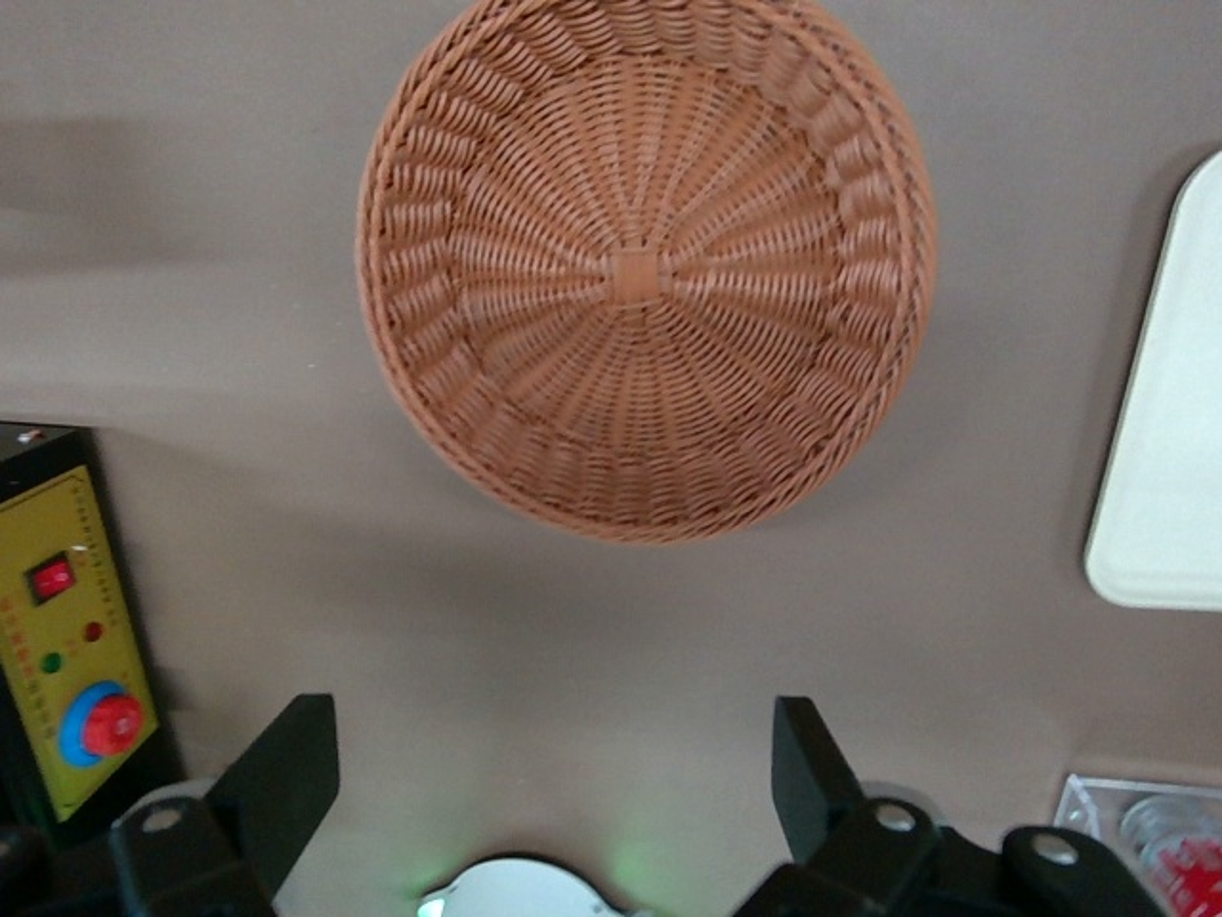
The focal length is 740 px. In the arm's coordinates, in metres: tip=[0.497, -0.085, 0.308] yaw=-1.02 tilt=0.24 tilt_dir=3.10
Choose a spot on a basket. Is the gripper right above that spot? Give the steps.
Basket: pixel (644, 268)
Spot straight below the gripper: (660, 378)
Offset right in the image ~ -0.010 m
Offset up in the image ~ 0.062 m
Image right, in the arm's axes = (cos(yaw), sin(yaw)) = (cos(-1.02), sin(-1.02)) = (0.523, -0.852)
Image up, in the arm's axes = (-sin(yaw), cos(yaw)) = (0.852, 0.523)
Move = offset right * image right + offset up * image up = -0.010 * (0.523, -0.852) + 0.062 * (0.852, 0.523) = (0.048, 0.041) m
Goal = tip + move = (0.497, -0.085) + (0.048, 0.041) = (0.545, -0.044) m
Distance to move = sqrt(0.048**2 + 0.041**2) = 0.063 m
Lined up (within 0.02 m)? 0.063 >= 0.02, so no
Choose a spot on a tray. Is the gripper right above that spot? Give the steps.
Tray: pixel (1165, 480)
Spot straight below the gripper: (660, 378)
Offset right in the image ~ 0.297 m
Offset up in the image ~ -0.058 m
Image right, in the arm's axes = (cos(yaw), sin(yaw)) = (cos(-1.02), sin(-1.02)) = (0.523, -0.852)
Image up, in the arm's axes = (-sin(yaw), cos(yaw)) = (0.852, 0.523)
Move = offset right * image right + offset up * image up = 0.297 * (0.523, -0.852) + (-0.058) * (0.852, 0.523) = (0.106, -0.283) m
Goal = tip + move = (0.497, -0.085) + (0.106, -0.283) = (0.603, -0.368) m
Distance to move = sqrt(0.106**2 + (-0.283)**2) = 0.302 m
Lined up (within 0.02 m)? 0.302 >= 0.02, so no
